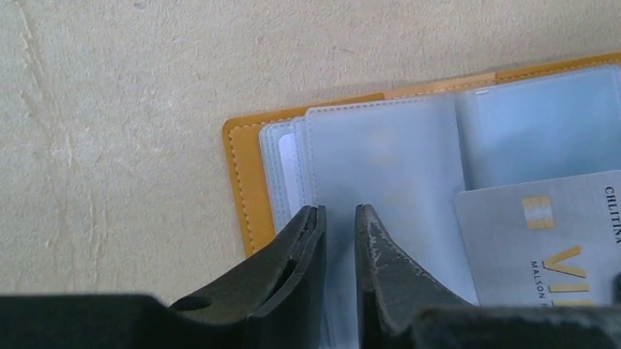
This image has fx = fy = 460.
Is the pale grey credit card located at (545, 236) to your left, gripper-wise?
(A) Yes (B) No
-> B
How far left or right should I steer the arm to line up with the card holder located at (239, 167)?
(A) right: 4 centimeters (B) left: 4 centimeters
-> B
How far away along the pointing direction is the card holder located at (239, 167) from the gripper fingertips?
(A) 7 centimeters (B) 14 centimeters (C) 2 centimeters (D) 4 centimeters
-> C
